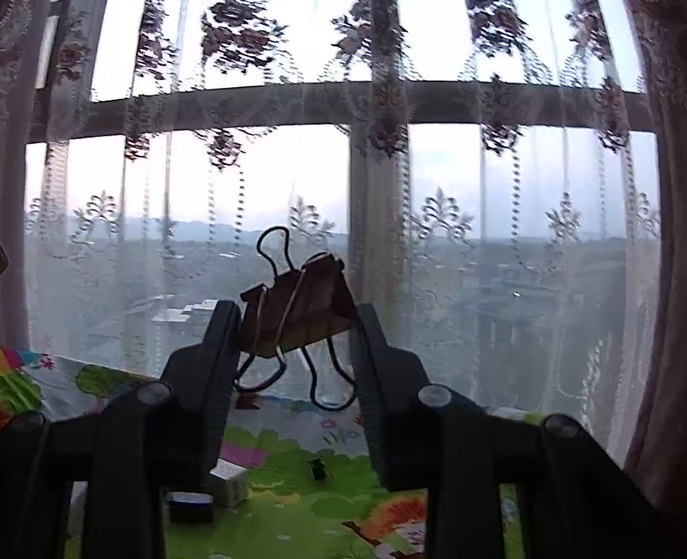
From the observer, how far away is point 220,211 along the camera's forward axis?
705 millimetres

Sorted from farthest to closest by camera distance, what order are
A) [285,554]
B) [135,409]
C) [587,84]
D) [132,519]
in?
1. [587,84]
2. [285,554]
3. [135,409]
4. [132,519]

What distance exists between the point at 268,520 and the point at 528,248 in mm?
561

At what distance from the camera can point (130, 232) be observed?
0.728 metres

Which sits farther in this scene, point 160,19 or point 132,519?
point 160,19

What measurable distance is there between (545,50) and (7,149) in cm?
98.0

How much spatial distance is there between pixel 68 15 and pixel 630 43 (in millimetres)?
1163

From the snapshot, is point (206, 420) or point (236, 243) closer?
point (206, 420)

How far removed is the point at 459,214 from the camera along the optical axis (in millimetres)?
694

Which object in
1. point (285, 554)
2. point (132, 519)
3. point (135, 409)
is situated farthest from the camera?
point (285, 554)

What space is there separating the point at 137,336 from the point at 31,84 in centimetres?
52.9

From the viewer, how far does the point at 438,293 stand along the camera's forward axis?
2.329ft

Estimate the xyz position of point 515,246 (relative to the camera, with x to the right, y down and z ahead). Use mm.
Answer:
(288, -45, 681)

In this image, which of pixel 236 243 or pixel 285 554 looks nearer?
pixel 285 554

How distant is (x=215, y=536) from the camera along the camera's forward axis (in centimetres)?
39.6

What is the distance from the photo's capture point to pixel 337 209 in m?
0.723

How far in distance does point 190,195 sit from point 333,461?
0.496m

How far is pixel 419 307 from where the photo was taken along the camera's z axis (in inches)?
28.16

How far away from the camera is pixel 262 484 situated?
0.526 m

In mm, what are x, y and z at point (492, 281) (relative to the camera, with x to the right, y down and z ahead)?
(250, 10, 695)

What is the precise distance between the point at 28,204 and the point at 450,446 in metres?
0.878

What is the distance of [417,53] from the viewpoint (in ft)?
2.140

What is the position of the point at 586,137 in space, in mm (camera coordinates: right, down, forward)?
(433, -224, 640)
